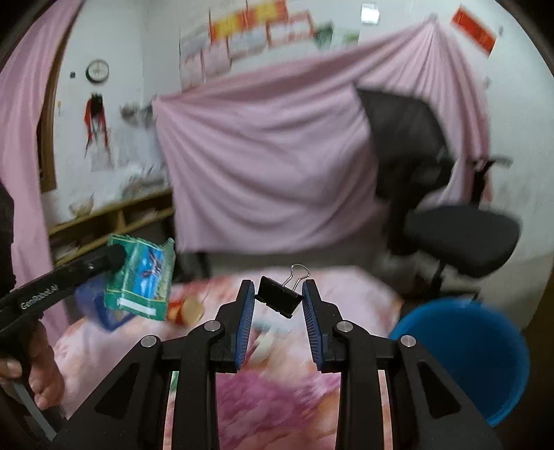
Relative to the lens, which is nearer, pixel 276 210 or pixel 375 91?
pixel 375 91

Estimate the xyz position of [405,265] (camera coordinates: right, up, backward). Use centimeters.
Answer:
(74.5, -19.7, -104.0)

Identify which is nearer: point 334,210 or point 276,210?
point 334,210

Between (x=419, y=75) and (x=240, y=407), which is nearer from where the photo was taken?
(x=240, y=407)

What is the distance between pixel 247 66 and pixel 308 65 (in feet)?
1.280

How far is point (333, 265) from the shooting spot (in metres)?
1.207

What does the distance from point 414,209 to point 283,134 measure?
0.727 m

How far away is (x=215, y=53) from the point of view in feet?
3.198

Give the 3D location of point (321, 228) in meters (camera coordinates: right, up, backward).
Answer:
(0.241, 0.010, -1.087)

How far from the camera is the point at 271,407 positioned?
152 millimetres

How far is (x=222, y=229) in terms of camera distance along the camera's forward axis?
4.048 ft

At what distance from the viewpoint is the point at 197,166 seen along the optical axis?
3.819 feet

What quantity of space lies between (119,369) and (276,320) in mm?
273

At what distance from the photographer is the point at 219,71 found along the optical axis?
1.015m

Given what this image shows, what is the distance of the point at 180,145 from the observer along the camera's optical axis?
115.2 cm

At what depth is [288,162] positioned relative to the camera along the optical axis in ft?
3.396

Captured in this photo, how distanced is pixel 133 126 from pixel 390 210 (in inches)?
66.53
